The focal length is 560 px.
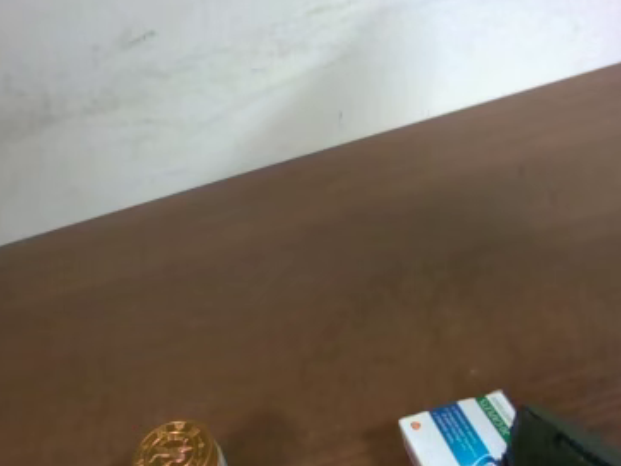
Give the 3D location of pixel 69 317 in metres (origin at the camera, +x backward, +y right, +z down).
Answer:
(-0.444, -0.202, 0.071)

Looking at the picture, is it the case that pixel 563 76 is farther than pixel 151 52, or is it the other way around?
pixel 563 76

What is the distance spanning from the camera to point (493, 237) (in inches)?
16.78

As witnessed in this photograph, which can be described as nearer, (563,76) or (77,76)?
(77,76)

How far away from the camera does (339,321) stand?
37.6cm

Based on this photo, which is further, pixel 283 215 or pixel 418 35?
pixel 418 35

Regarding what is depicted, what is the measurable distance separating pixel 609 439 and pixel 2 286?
19.94 inches

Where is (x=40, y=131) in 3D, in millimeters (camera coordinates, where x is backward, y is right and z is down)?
(-555, -284, -107)

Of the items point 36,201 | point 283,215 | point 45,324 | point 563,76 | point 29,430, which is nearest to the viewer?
point 29,430

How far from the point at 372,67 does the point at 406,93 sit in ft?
0.165

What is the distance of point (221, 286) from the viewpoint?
0.440m

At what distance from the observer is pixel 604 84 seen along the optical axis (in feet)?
2.034

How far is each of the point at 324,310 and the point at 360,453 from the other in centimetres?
12.0

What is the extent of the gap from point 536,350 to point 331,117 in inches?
14.42

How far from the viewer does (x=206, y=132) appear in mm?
596

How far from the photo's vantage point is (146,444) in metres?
0.245

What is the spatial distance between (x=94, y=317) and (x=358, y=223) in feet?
0.766

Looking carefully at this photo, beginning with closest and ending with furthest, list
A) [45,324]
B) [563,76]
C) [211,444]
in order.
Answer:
[211,444] → [45,324] → [563,76]

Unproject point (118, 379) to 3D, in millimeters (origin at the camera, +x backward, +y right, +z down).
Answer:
(-367, -132, 101)

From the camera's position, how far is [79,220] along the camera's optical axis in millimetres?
612

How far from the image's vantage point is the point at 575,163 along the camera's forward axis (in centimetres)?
49.3

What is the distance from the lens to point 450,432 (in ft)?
0.840

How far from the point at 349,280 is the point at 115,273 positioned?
222 mm
